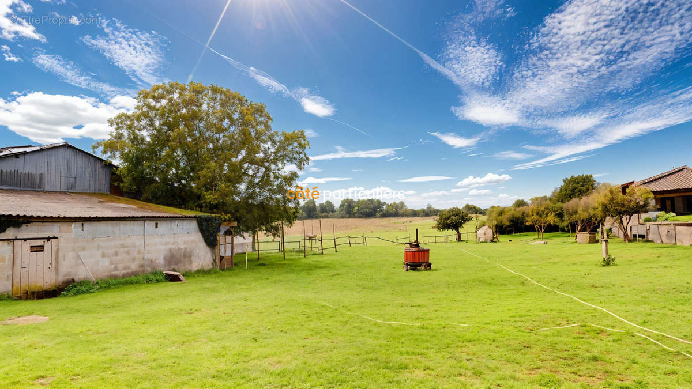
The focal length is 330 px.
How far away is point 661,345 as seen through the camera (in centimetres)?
743

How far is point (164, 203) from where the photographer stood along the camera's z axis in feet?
89.0

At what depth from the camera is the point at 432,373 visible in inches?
253

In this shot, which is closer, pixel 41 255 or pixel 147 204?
pixel 41 255

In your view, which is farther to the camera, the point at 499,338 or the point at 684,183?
the point at 684,183

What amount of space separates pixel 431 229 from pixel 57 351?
77.4 meters

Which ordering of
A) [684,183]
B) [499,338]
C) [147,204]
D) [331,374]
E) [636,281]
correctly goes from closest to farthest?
[331,374]
[499,338]
[636,281]
[147,204]
[684,183]

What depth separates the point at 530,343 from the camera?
25.8ft

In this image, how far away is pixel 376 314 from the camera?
10695 mm

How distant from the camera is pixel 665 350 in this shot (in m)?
7.21

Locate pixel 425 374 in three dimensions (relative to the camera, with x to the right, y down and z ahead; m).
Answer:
(1.55, 3.49, 6.40)

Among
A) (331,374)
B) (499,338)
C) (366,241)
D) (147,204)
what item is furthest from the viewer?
(366,241)

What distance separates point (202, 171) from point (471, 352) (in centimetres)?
2183

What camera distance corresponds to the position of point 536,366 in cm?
664

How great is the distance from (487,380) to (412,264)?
15184 millimetres

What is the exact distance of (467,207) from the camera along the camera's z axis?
58.8 meters

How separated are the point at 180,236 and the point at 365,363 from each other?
1762cm

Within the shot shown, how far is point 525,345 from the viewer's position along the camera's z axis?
7.72 m

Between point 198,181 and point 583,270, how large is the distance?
83.9 feet

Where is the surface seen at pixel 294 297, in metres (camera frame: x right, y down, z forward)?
(-2.14, 4.25, 13.66)

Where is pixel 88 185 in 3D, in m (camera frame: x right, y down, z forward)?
(-20.05, -0.72, 25.69)

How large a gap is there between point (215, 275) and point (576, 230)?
51681 millimetres

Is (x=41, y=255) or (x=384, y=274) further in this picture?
(x=384, y=274)
